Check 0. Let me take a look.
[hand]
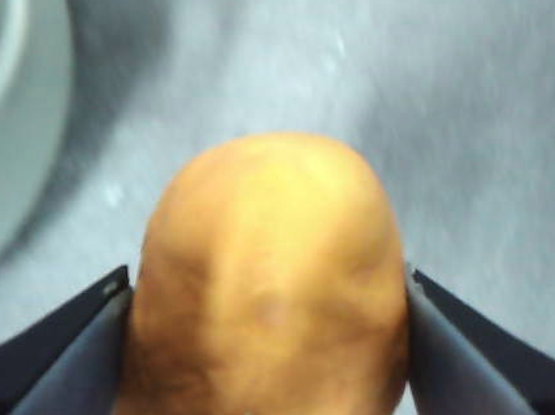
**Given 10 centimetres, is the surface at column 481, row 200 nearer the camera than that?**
No

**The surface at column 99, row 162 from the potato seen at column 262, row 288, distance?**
Approximately 21.4 centimetres

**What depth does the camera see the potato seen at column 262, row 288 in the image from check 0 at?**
Approximately 9.3 centimetres

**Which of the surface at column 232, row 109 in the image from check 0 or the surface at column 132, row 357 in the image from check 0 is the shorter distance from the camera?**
The surface at column 132, row 357 in the image from check 0

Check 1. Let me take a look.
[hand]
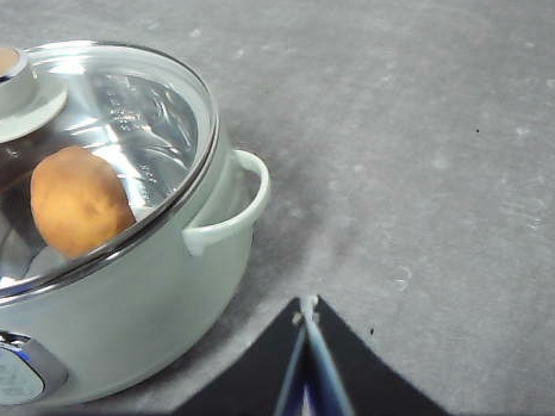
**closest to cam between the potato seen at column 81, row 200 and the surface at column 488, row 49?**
The potato seen at column 81, row 200

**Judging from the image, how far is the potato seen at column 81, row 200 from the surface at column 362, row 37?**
Approximately 40.6 centimetres

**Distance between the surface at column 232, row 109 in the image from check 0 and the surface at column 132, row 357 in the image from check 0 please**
Approximately 18.8 centimetres

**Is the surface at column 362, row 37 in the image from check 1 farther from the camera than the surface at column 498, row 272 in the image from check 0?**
Yes

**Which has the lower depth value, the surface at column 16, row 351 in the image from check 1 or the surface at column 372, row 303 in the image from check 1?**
The surface at column 16, row 351 in the image from check 1

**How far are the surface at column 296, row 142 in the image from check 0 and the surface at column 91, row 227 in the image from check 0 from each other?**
Approximately 19.7 centimetres

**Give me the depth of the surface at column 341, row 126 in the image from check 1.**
Approximately 53.0 centimetres

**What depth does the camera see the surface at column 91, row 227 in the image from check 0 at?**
Approximately 28.4 centimetres

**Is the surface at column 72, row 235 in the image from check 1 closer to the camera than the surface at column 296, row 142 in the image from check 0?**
No

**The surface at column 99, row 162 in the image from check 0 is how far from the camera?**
Approximately 28.6 centimetres

